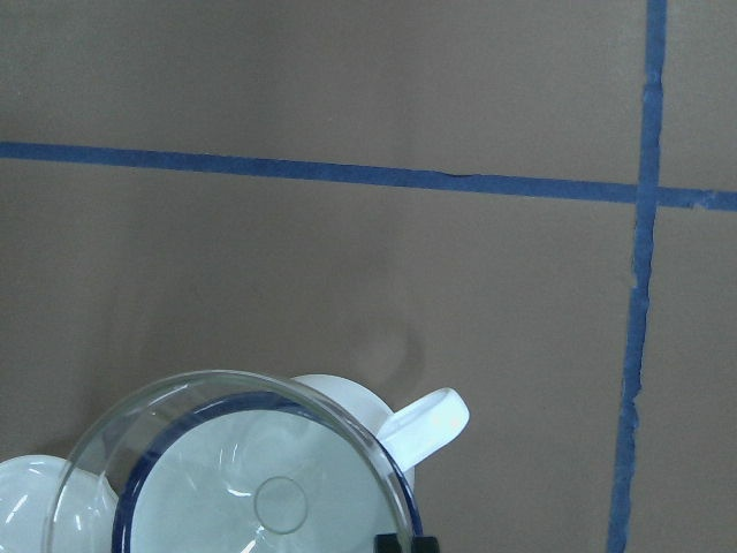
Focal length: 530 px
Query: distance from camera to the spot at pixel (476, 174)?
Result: 279 millimeters
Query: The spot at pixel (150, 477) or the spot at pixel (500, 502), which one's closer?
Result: the spot at pixel (150, 477)
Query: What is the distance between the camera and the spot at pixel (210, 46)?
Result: 300 millimeters
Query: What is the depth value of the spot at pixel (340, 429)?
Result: 195 millimeters
